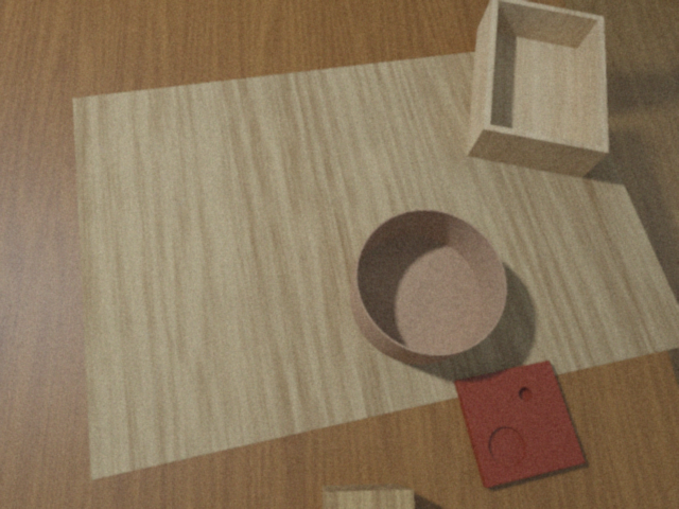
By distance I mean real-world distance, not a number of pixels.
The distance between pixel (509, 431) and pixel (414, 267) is 13 cm.
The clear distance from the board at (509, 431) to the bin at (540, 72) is 16 cm.
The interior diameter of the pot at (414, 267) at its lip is 10 cm.
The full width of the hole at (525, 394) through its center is 1 cm.
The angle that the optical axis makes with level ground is 69 degrees.
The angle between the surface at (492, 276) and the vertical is 1 degree.
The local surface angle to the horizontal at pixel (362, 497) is 0 degrees.
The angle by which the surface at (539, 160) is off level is 90 degrees.
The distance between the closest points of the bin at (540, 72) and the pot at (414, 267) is 8 cm.
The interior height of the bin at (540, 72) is 3 cm.
